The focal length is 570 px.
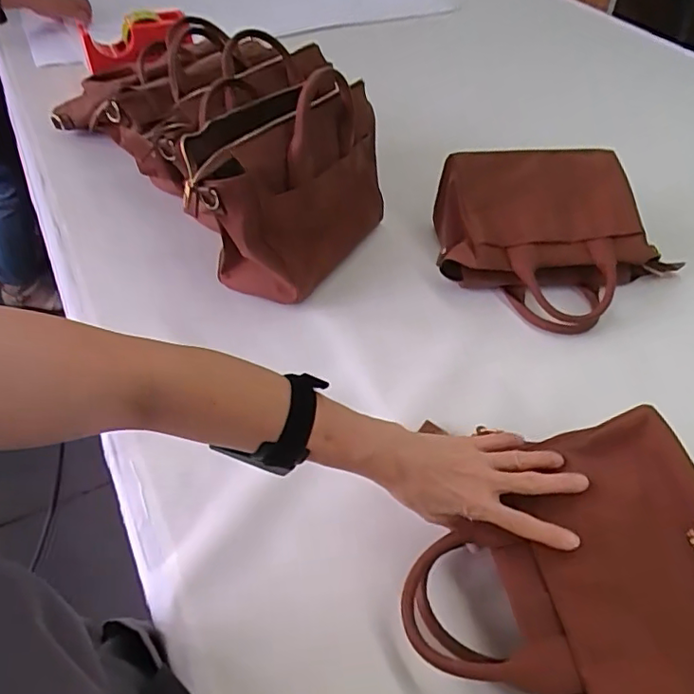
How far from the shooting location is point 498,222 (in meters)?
0.782

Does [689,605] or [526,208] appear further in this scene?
[526,208]

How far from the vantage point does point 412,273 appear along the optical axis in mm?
767

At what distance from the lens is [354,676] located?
463mm

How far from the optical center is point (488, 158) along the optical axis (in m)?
0.790

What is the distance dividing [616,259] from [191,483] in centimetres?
60.4

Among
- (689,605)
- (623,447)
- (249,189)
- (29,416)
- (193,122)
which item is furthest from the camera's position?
(193,122)

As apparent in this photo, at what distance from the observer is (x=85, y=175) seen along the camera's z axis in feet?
3.175

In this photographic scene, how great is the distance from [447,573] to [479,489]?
10.2cm

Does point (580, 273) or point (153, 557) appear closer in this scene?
point (153, 557)

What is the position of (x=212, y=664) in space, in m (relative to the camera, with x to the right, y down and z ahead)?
(-0.108, 0.256, 0.463)

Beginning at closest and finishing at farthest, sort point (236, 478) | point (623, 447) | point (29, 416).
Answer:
1. point (29, 416)
2. point (623, 447)
3. point (236, 478)

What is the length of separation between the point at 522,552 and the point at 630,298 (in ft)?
1.473

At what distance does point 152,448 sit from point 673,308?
0.666 metres

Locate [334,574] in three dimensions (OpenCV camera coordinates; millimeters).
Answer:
(-11, 195, 494)

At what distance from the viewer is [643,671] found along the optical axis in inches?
14.99

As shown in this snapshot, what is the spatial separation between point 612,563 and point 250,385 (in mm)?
299

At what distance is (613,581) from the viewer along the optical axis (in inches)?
16.60

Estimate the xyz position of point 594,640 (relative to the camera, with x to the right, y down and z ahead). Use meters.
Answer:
(0.172, 0.204, 0.399)

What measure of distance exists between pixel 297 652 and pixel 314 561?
71 millimetres

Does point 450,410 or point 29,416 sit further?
point 450,410

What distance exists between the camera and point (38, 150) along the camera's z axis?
96.8cm

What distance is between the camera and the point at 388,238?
0.849 metres
